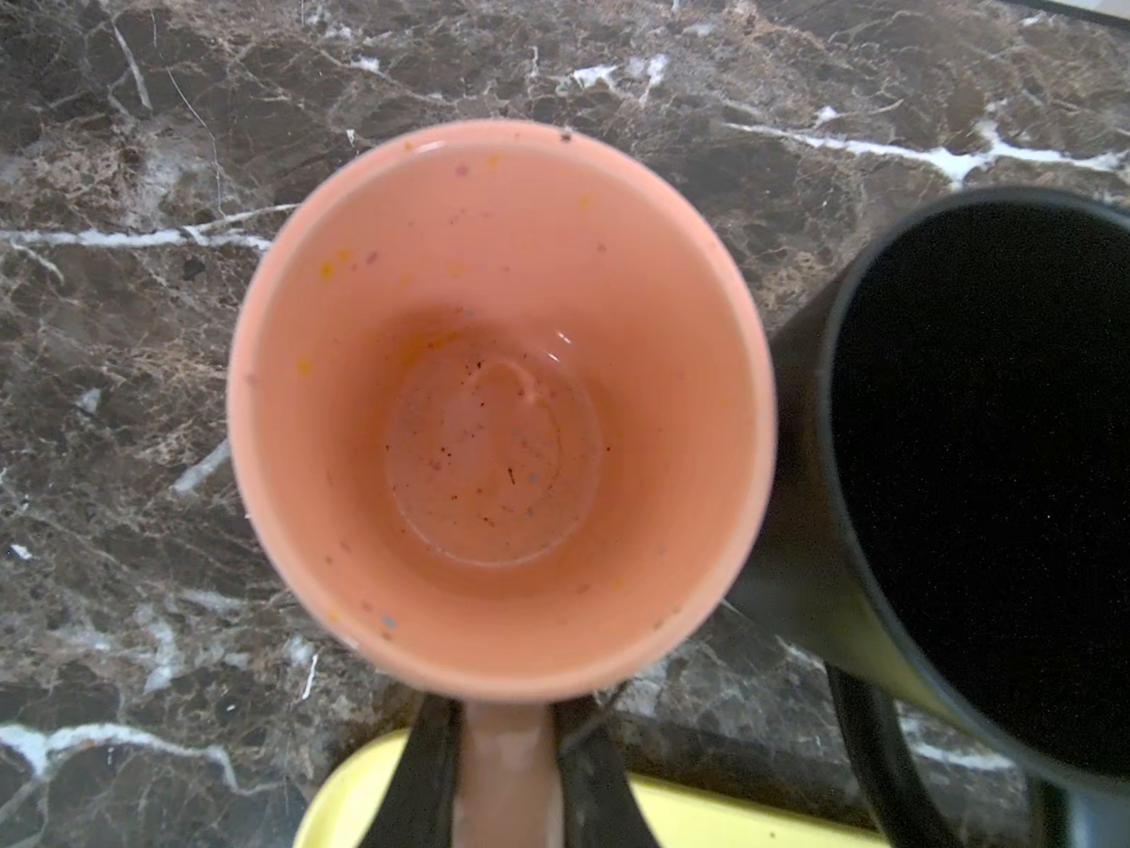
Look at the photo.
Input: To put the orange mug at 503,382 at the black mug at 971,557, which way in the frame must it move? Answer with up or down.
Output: down
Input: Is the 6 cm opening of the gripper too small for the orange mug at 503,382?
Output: yes
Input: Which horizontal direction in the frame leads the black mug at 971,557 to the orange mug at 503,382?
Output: left
